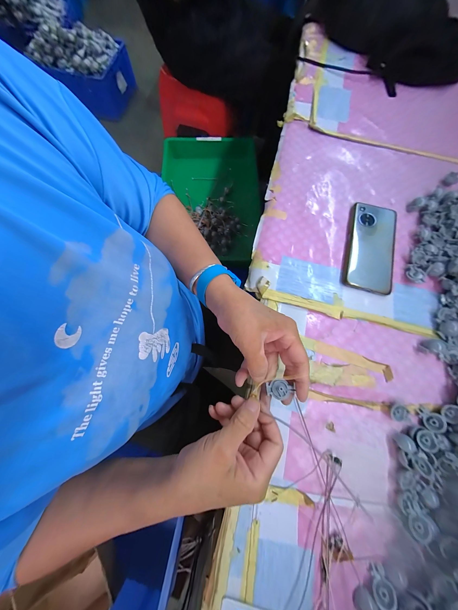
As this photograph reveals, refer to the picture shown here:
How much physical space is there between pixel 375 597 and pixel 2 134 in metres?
0.55

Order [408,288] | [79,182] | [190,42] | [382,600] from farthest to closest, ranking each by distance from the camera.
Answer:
[190,42] → [408,288] → [382,600] → [79,182]

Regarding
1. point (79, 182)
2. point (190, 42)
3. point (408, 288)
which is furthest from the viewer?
point (190, 42)

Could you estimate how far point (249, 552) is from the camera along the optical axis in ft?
0.81

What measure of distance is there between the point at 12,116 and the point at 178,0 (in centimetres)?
84.7

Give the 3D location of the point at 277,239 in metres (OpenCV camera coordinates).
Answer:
(0.086, -0.116, 0.363)

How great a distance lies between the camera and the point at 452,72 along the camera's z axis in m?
0.45

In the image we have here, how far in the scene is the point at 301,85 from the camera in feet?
1.54

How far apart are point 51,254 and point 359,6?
822 millimetres

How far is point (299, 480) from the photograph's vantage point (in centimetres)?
26.8

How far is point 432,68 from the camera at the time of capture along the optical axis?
17.56 inches

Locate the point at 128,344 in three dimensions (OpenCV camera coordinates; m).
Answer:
(-0.114, 0.045, 0.230)

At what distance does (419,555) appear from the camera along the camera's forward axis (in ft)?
0.78

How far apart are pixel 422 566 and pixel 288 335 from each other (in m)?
0.31

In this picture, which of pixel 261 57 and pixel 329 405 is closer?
pixel 329 405

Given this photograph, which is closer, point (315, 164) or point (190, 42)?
point (315, 164)

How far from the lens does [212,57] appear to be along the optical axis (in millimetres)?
679

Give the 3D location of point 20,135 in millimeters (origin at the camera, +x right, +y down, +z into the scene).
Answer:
(-145, -118, 141)

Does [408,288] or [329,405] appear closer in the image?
[329,405]

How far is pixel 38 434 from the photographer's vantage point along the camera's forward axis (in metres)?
0.16

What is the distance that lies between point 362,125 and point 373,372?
50.5 centimetres

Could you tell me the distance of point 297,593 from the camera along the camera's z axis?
9.30 inches

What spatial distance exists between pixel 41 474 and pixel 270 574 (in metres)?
0.28
